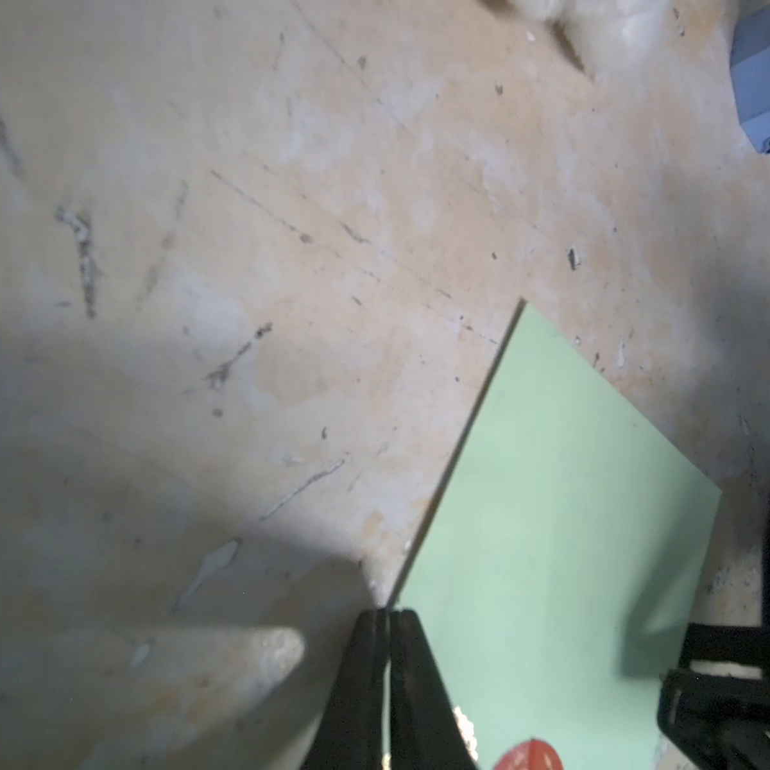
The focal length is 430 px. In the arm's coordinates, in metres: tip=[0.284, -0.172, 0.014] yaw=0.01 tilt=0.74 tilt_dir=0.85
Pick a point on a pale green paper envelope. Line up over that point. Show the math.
Pale green paper envelope: pixel (560, 557)
Going straight down, the gripper lands at: (385, 623)
Error right in the picture: about 0.061 m
Error up in the picture: about 0.004 m
Picture right, in the arm's axes = (cos(yaw), sin(yaw)) = (cos(0.01), sin(0.01)) = (1.000, 0.010)
Picture up, in the arm's axes = (-sin(yaw), cos(yaw)) = (-0.010, 1.000)
Move = error right * picture right + error up * picture up = 0.061 * (1.000, 0.010) + 0.004 * (-0.010, 1.000) = (0.061, 0.005) m
New position = tip + move = (0.284, -0.172) + (0.061, 0.005) = (0.345, -0.167) m
Distance to move = sqrt(0.061^2 + 0.005^2) = 0.061 m
Already lined up (within 0.02 m)? 0.061 >= 0.02, so no
